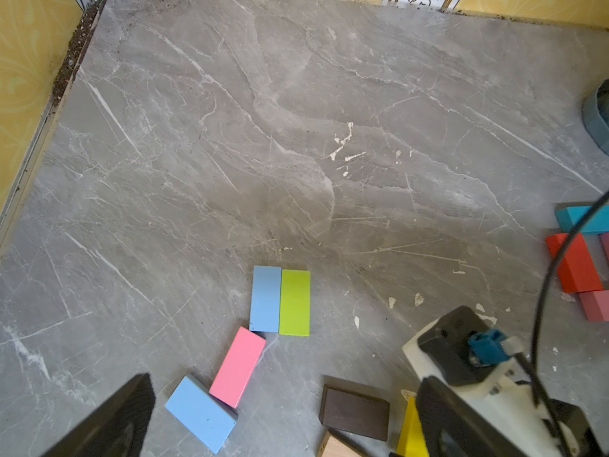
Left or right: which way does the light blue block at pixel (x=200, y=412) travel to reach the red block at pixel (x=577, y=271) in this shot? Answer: right
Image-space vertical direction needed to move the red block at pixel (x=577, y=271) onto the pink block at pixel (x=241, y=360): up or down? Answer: down
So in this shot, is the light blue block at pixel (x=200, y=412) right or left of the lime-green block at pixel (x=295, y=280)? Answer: left
